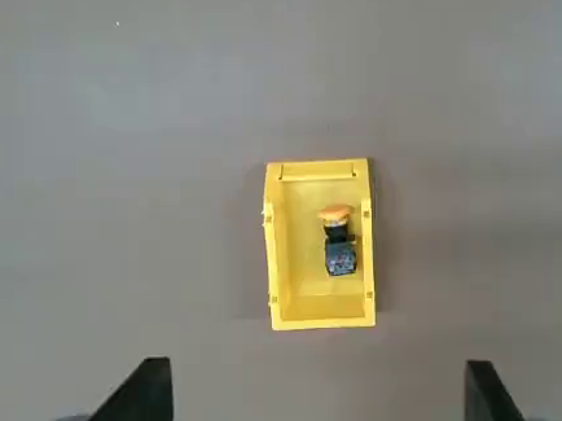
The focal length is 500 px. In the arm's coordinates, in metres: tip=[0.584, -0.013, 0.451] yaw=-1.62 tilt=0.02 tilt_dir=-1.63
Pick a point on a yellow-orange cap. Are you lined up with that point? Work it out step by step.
Yellow-orange cap: at (334, 213)
Spot straight below the gripper: (338, 200)
Error right in the picture ≈ -0.004 m
Error up in the picture ≈ -0.013 m
Picture right, in the arm's axes = (cos(yaw), sin(yaw)) = (cos(-1.62), sin(-1.62)) = (-0.049, -0.999)
Picture up, in the arm's axes = (-sin(yaw), cos(yaw)) = (0.999, -0.049)
Move = error right * picture right + error up * picture up = -0.004 * (-0.049, -0.999) + (-0.013) * (0.999, -0.049) = (-0.013, 0.005) m
Goal = tip + move = (0.584, -0.013) + (-0.013, 0.005) = (0.571, -0.008) m
Distance to move = sqrt((-0.013)^2 + 0.005^2) = 0.014 m
Lined up (within 0.02 m)? 0.014 < 0.02, so yes
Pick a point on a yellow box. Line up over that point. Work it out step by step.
Yellow box: at (276, 257)
Spot straight below the gripper: (338, 200)
Error right in the picture ≈ -0.066 m
Error up in the picture ≈ -0.055 m
Picture right, in the arm's axes = (cos(yaw), sin(yaw)) = (cos(-1.62), sin(-1.62)) = (-0.049, -0.999)
Picture up, in the arm's axes = (-sin(yaw), cos(yaw)) = (0.999, -0.049)
Move = error right * picture right + error up * picture up = -0.066 * (-0.049, -0.999) + (-0.055) * (0.999, -0.049) = (-0.052, 0.069) m
Goal = tip + move = (0.584, -0.013) + (-0.052, 0.069) = (0.532, 0.056) m
Distance to move = sqrt((-0.052)^2 + 0.069^2) = 0.086 m
Lined up already (within 0.02 m)? 0.086 >= 0.02, so no
